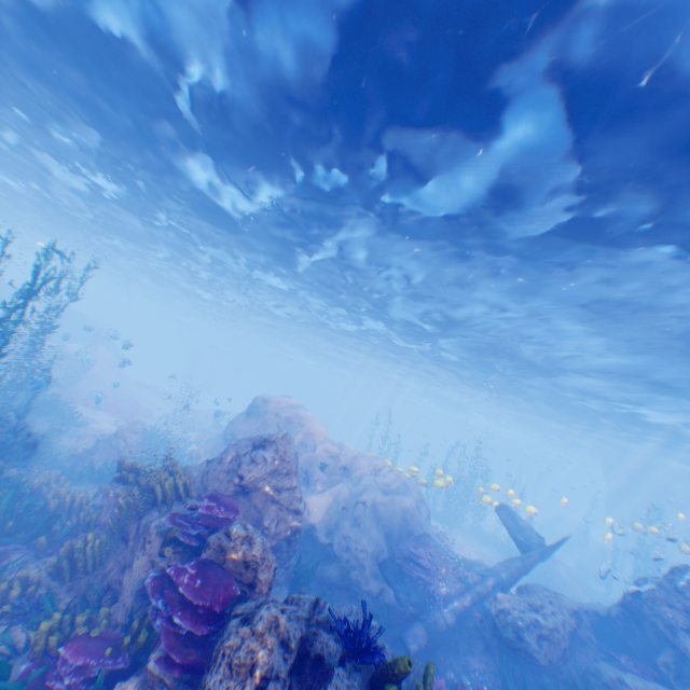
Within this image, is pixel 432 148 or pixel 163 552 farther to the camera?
pixel 432 148

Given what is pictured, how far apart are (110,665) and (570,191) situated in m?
12.6

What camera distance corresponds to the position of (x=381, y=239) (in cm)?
1377

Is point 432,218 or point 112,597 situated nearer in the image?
point 112,597

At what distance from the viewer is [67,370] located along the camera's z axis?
82.4 feet

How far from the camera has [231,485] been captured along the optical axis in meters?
8.69

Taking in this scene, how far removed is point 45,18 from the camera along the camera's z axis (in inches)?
358

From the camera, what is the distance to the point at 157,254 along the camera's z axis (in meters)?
28.1

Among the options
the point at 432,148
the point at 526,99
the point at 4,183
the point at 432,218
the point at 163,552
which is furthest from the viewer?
the point at 4,183

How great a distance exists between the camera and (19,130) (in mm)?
15750

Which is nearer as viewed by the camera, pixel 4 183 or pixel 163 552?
pixel 163 552

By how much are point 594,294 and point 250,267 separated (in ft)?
61.7

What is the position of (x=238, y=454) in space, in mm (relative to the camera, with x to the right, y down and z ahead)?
(-2881, 2969, 9359)

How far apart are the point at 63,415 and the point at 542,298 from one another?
76.9 ft

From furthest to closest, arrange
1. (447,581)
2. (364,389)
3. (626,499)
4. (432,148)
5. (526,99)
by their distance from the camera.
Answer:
1. (364,389)
2. (626,499)
3. (447,581)
4. (432,148)
5. (526,99)

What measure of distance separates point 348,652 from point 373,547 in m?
10.5

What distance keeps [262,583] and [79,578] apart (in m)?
4.48

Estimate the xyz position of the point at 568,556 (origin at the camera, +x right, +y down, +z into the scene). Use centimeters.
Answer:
(2415, 2287, 3725)

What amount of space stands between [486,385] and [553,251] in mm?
22396

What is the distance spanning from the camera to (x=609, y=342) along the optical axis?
1523 cm

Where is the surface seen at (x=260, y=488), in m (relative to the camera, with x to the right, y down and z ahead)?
(-2.16, 3.67, 8.80)

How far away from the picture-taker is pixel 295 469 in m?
9.65

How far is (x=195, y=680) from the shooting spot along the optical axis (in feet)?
14.9
